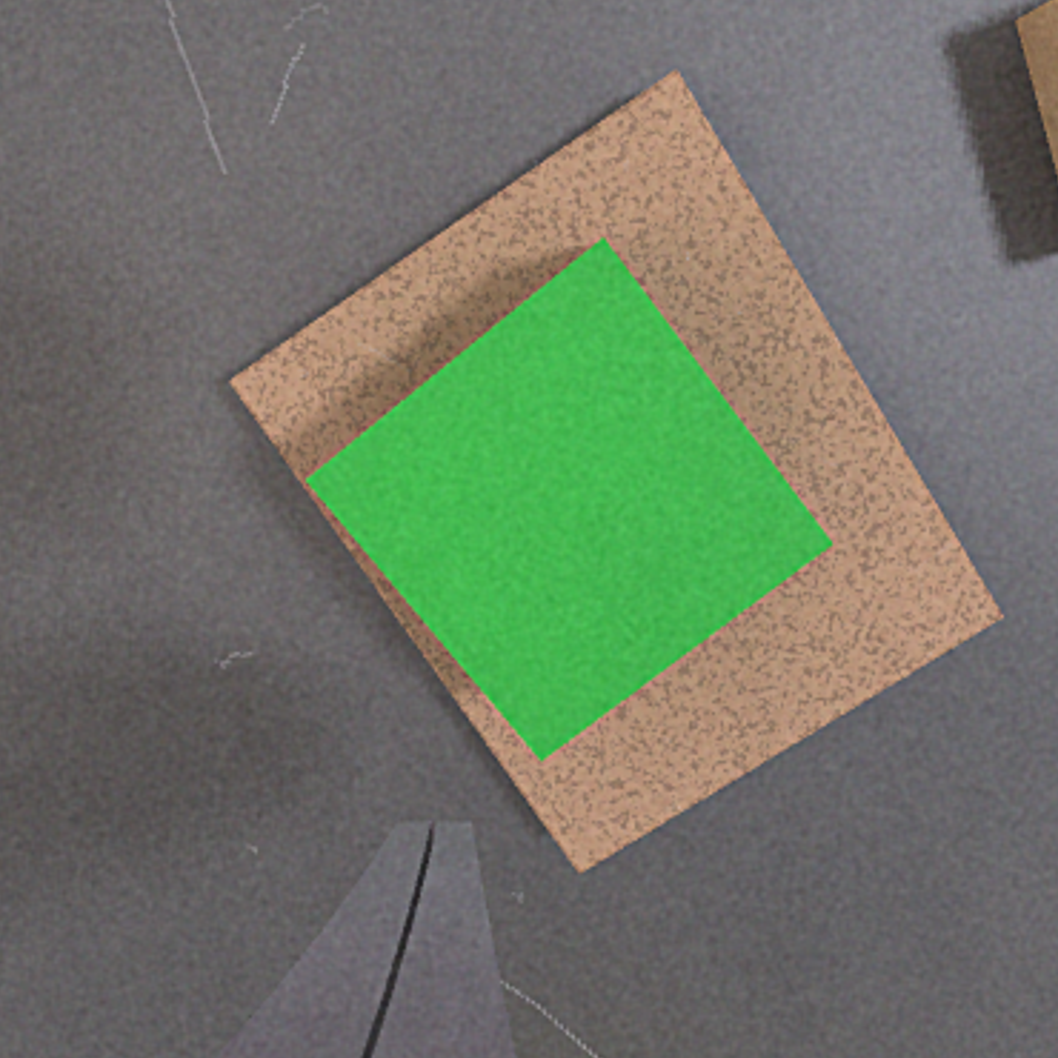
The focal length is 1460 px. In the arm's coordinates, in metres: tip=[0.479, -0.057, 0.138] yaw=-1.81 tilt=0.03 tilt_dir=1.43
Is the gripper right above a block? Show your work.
Block: at (570, 504)
Going straight down, the gripper lands at: (498, 617)
Error right in the picture ≈ 0.013 m
Error up in the picture ≈ 0.027 m
Picture right, in the arm's axes = (cos(yaw), sin(yaw)) = (cos(-1.81), sin(-1.81)) = (-0.237, -0.972)
Picture up, in the arm's axes = (-sin(yaw), cos(yaw)) = (0.972, -0.237)
Move = error right × picture right + error up × picture up = 0.013 × (-0.237, -0.972) + 0.027 × (0.972, -0.237) = (0.023, -0.019) m
Target = tip + move = (0.479, -0.057) + (0.023, -0.019) = (0.502, -0.076) m
Distance to move = √(0.023² + (-0.019)²) = 0.030 m
Lined up (within 0.02 m)? 0.030 ≥ 0.02, so no
